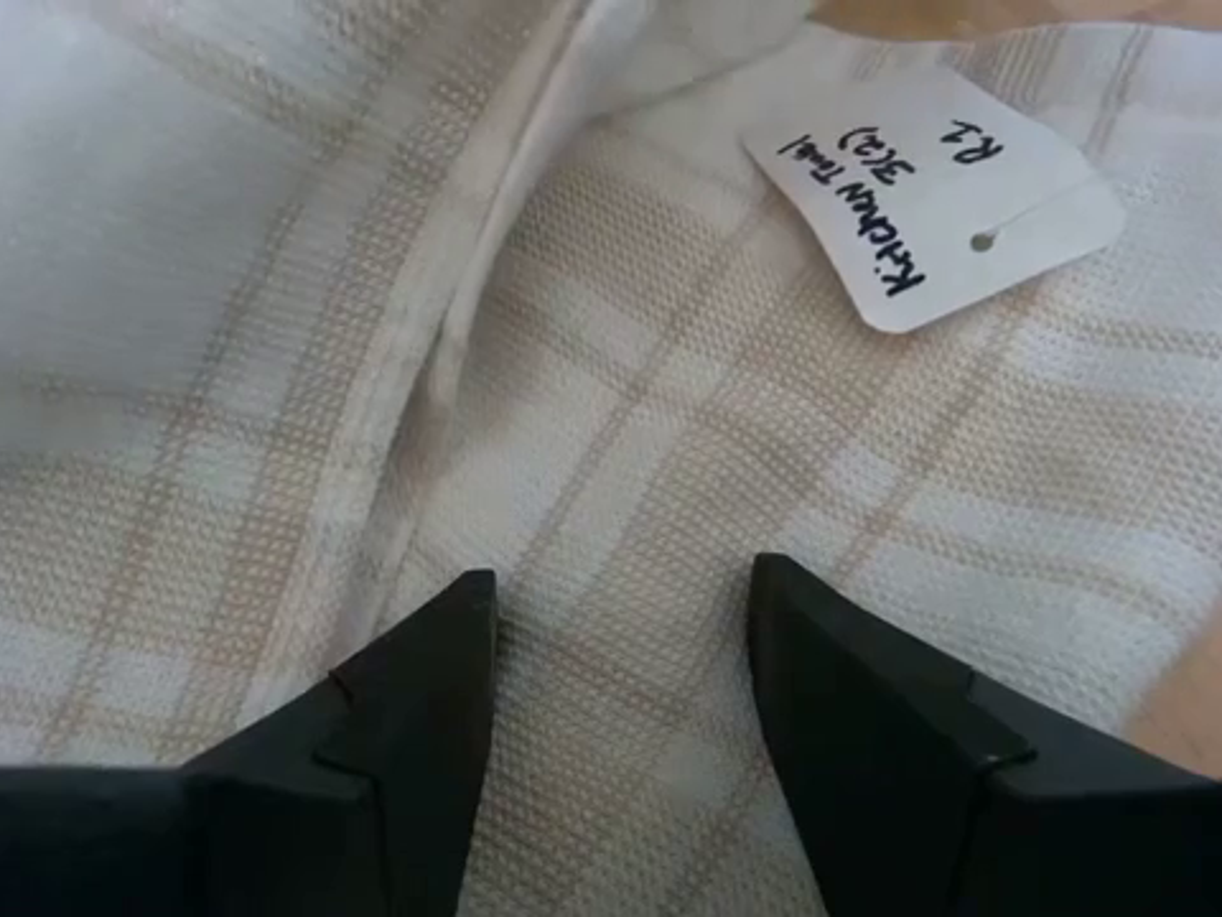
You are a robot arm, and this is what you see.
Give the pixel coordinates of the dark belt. Not in this picture.
Find a paper tag. Give the pixel, then the depth in mm. (920,207), 117mm
